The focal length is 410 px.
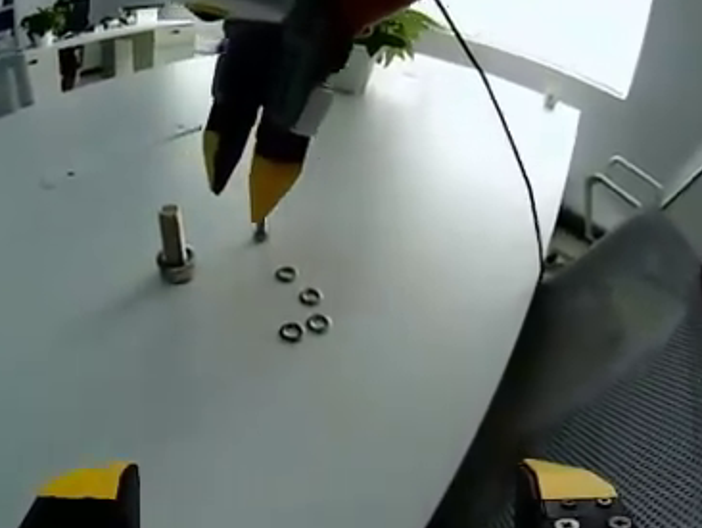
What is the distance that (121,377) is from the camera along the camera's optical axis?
24.7 centimetres

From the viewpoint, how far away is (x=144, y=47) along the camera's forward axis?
8.752 ft

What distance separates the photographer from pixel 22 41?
84.75 inches

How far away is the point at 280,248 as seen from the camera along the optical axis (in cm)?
39.3

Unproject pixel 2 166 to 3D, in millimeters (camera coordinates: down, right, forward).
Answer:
(-183, -581, 486)

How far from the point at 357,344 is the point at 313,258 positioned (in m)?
0.111

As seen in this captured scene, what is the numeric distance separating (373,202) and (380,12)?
297 millimetres

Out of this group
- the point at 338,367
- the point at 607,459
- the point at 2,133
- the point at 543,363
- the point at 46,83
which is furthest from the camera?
the point at 46,83

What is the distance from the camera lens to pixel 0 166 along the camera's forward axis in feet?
1.602

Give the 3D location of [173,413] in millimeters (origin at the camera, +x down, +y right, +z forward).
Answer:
(97, -115, 234)

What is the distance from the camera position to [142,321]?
0.955 ft

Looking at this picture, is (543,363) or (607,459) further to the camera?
(543,363)

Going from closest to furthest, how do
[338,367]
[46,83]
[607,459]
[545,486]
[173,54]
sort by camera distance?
[545,486] < [607,459] < [338,367] < [46,83] < [173,54]

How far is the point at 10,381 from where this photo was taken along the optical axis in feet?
0.710

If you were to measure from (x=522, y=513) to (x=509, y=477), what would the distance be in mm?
176

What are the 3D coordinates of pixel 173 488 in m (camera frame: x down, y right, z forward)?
(0.130, -0.102, 0.193)

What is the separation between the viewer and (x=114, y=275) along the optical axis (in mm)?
326

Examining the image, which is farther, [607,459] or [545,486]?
[607,459]

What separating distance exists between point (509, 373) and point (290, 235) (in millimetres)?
251

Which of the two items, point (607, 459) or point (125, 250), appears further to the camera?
point (125, 250)

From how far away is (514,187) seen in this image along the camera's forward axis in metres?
0.630

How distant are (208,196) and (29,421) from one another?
0.321 meters

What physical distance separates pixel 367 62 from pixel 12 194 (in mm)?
781
